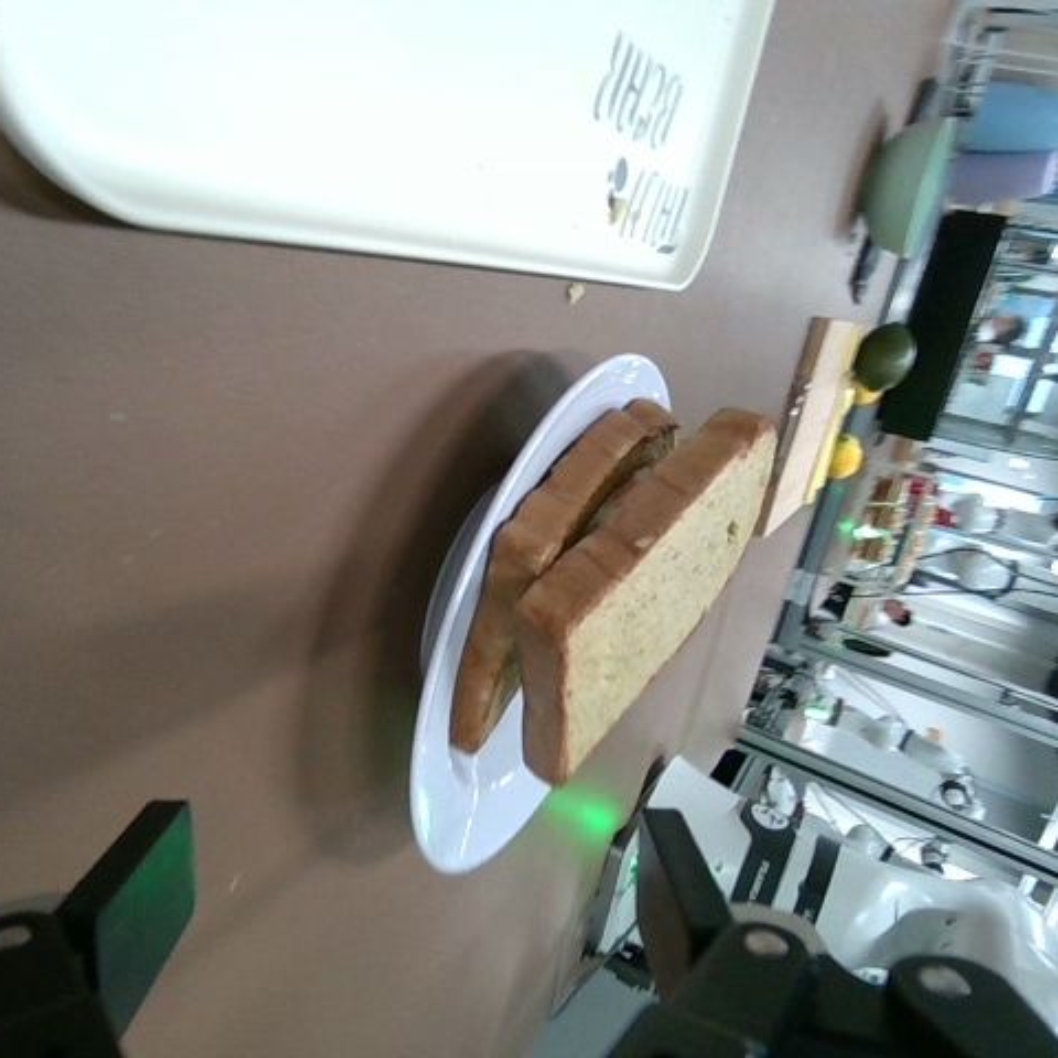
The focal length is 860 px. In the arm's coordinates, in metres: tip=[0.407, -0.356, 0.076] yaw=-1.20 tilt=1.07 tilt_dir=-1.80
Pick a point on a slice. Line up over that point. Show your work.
Slice: pixel (611, 611)
Where the gripper would land: (128, 694)
Gap right in the picture ≈ 0.127 m
Gap up in the picture ≈ -0.034 m, ignoring height (the point only appears above the landing spot because of the viewpoint)
Picture right, in the arm's axes = (cos(yaw), sin(yaw)) = (cos(-1.20), sin(-1.20)) = (0.362, -0.932)
Picture up, in the arm's axes = (-sin(yaw), cos(yaw)) = (0.932, 0.362)
Move = gap right × picture right + gap up × picture up = 0.127 × (0.362, -0.932) + (-0.034) × (0.932, 0.362) = (0.014, -0.131) m
Target = tip + move = (0.407, -0.356) + (0.014, -0.131) = (0.421, -0.487) m
Length of the move = √(0.014² + (-0.131)²) = 0.132 m
Lined up before the move (within 0.02 m)? 0.132 ≥ 0.02, so no
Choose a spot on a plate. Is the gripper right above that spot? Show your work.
Plate: pixel (470, 799)
Where the gripper would land: (128, 694)
Gap right in the picture ≈ 0.115 m
Gap up in the picture ≈ -0.149 m
Picture right, in the arm's axes = (cos(yaw), sin(yaw)) = (cos(-1.20), sin(-1.20)) = (0.362, -0.932)
Picture up, in the arm's axes = (-sin(yaw), cos(yaw)) = (0.932, 0.362)
Move = gap right × picture right + gap up × picture up = 0.115 × (0.362, -0.932) + (-0.149) × (0.932, 0.362) = (-0.097, -0.161) m
Target = tip + move = (0.407, -0.356) + (-0.097, -0.161) = (0.310, -0.517) m
Length of the move = √((-0.097)² + (-0.161)²) = 0.188 m
Lined up (within 0.02 m)? 0.188 ≥ 0.02, so no
